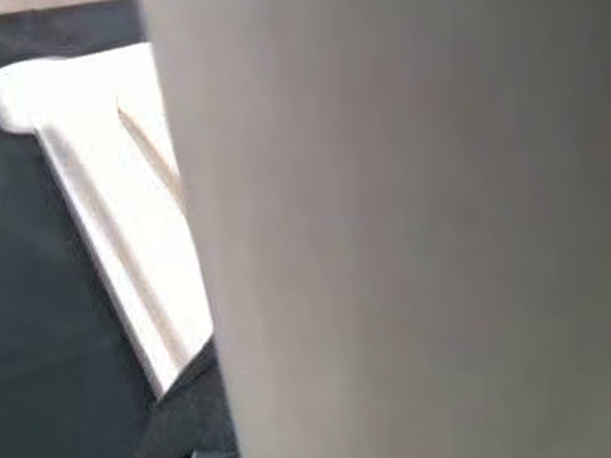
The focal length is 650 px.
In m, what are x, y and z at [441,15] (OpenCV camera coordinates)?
(0.009, -0.014, 0.041)

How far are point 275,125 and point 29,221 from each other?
29.6 centimetres

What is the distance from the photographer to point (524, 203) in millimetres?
45

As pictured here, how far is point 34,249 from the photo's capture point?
0.300 meters

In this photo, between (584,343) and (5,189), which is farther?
(5,189)

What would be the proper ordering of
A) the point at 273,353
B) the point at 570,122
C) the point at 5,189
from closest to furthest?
the point at 570,122 < the point at 273,353 < the point at 5,189

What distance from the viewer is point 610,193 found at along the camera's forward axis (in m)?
0.043

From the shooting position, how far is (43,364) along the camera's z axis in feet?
0.820

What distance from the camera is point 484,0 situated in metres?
0.039

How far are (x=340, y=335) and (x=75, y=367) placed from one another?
0.214 metres

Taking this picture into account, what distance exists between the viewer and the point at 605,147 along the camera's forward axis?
41mm

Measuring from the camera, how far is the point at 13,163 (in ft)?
1.166

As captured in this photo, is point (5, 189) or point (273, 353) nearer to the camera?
point (273, 353)

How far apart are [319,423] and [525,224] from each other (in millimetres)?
29

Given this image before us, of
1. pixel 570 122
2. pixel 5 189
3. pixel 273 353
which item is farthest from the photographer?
pixel 5 189

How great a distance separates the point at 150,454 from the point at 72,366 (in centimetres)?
19.1

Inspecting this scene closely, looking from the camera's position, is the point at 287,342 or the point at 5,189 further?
the point at 5,189

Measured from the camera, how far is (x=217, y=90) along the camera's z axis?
0.051 m

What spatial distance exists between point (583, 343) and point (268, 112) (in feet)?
0.100

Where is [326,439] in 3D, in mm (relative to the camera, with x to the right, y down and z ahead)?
(2, 20, 63)

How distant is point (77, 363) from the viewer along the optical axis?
249 mm

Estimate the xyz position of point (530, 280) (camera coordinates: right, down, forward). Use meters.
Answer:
(0.017, 0.004, 0.048)

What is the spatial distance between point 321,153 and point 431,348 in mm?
19
